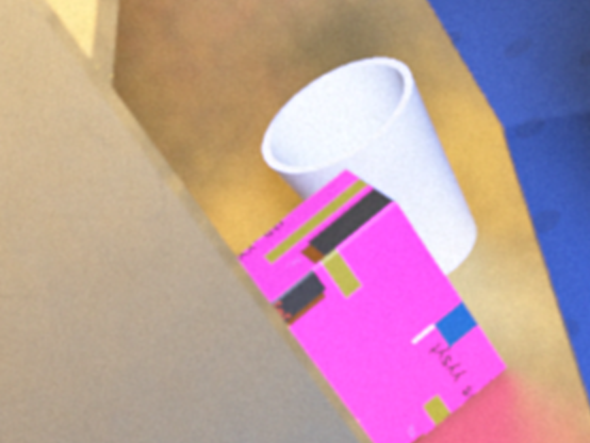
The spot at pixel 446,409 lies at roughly sixty-one centimetres from the camera.
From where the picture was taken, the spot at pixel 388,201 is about fifty-seven centimetres away.
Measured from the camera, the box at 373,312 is fifty-eight centimetres away.
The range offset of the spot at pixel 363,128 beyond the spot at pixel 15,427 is forty-one centimetres.
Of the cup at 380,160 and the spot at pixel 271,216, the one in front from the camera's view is the cup at 380,160.
